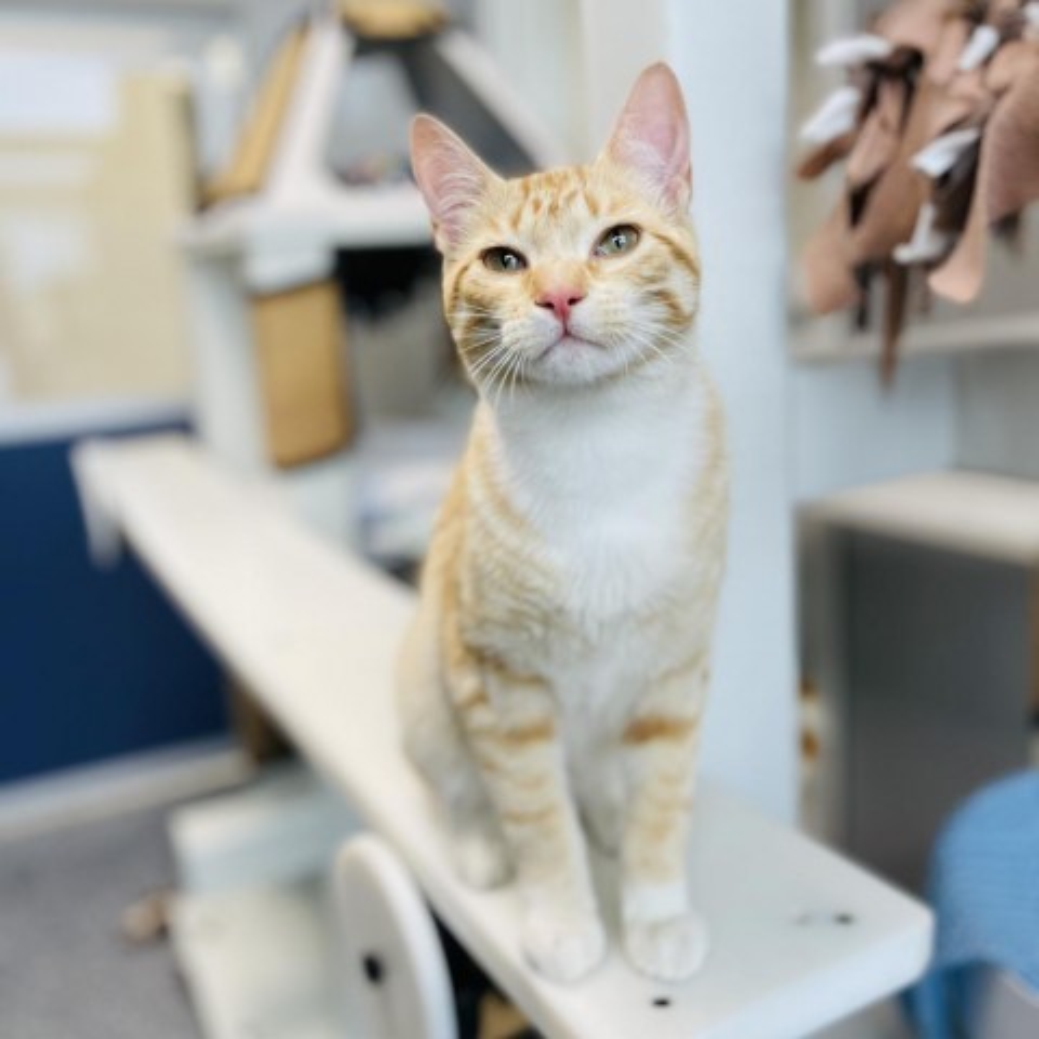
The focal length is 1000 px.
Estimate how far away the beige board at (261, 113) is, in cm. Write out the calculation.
Edges: (306, 20), (210, 204)
Actual size ≈ 31.6 cm
Size in pixels = sqrt((306 - 210)^2 + (204 - 20)^2) = 208 px
Distance from the camera = focal length * actual size / size in pixels = 1000 * 31.6 / 208 = 151.9 cm
